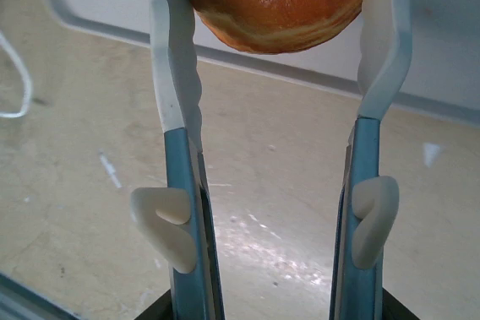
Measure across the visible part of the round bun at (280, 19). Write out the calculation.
Physical size: about 5.5 cm
Endpoints: (202, 19), (352, 19)
Size in pixels = 352 - 202 = 150 px
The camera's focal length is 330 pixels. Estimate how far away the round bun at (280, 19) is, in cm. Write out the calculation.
Depth = focal length * physical size / size in pixels = 330 * 5.5 / 150 = 12.1 cm
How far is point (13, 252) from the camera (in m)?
0.332
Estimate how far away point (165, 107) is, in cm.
9.2
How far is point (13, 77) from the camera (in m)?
0.295
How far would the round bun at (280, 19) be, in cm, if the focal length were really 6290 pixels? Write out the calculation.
Depth = focal length * physical size / size in pixels = 6290 * 5.5 / 150 = 230.6 cm
